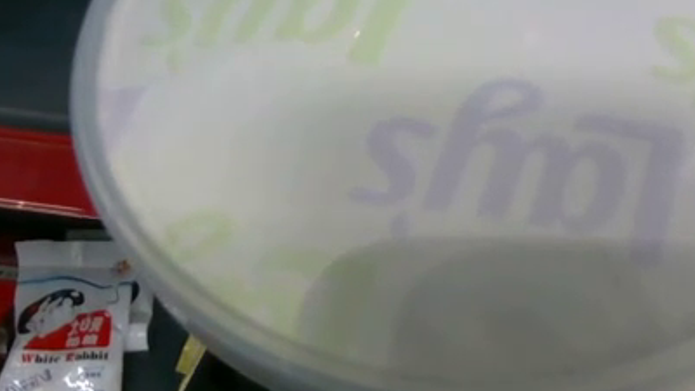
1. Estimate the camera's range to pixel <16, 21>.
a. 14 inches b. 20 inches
a
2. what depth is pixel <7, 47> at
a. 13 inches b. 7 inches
a
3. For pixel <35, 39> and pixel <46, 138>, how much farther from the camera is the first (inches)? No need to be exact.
3 inches.
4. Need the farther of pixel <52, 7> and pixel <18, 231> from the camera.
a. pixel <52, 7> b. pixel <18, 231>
b
